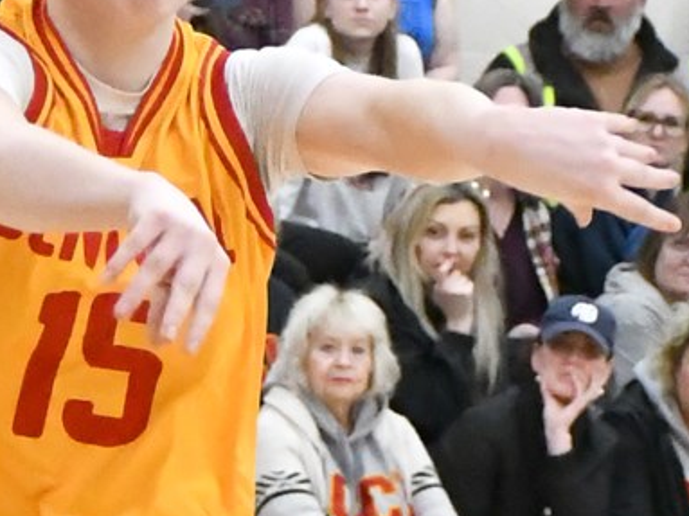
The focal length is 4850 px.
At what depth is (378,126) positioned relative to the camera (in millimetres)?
5530

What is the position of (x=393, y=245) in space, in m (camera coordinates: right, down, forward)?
(0.13, -0.03, 12.51)

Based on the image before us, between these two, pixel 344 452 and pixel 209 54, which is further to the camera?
pixel 344 452

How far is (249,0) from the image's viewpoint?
46.2 feet

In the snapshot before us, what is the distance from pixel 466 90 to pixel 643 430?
6.81m

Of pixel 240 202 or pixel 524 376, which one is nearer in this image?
pixel 240 202

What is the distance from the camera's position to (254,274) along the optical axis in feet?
19.0

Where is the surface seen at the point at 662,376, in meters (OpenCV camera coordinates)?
(0.81, 0.30, 12.27)

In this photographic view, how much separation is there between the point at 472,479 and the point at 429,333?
2.12ft

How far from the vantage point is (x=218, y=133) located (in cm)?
577

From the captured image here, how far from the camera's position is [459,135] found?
17.3ft

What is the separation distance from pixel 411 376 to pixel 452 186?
56cm

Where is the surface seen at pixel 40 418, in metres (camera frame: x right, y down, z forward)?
(-0.35, 0.18, 5.53)

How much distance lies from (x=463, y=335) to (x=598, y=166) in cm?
750

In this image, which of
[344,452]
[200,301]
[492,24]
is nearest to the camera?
[200,301]

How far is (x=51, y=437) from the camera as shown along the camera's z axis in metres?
5.53

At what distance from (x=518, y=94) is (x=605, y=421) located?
4.61 feet

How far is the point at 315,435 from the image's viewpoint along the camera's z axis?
38.2 ft

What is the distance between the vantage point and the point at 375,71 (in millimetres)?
13308

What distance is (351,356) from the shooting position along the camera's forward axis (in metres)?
11.6

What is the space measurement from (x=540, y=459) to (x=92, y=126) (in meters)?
6.27

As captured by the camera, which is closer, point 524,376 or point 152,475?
point 152,475

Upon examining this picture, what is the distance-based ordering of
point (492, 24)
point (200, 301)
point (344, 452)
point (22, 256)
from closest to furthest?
point (200, 301), point (22, 256), point (344, 452), point (492, 24)
